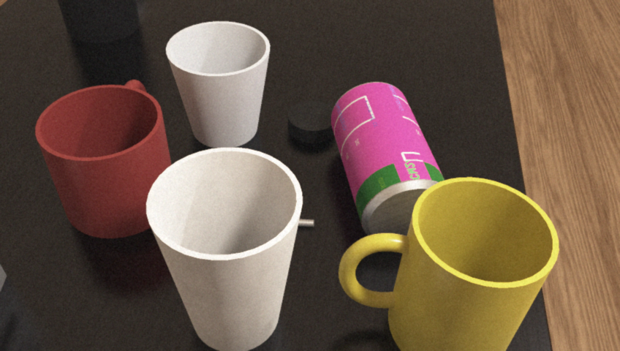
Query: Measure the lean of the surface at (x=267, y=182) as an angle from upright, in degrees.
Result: ~6 deg
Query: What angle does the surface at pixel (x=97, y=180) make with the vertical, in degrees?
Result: ~0 deg
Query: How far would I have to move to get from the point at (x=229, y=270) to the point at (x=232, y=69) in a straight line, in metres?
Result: ~0.27 meters
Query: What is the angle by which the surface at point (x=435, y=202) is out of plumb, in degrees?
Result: ~0 deg
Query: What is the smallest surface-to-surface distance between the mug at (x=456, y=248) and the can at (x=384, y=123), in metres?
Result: ~0.03 meters
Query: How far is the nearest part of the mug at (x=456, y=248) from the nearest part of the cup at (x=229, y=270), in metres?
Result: ~0.03 meters
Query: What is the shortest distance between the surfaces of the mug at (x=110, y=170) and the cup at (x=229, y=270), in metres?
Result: ~0.06 meters
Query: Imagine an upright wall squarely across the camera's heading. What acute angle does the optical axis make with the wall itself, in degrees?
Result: ~46 deg
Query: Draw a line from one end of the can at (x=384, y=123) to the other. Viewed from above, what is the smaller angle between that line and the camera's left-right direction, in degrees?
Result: ~81 deg
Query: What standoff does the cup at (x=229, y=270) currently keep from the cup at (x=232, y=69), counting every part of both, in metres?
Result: ~0.11 meters
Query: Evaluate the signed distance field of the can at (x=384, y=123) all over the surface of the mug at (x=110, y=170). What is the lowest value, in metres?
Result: ~0.13 meters
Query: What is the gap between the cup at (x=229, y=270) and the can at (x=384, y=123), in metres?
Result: ~0.07 meters
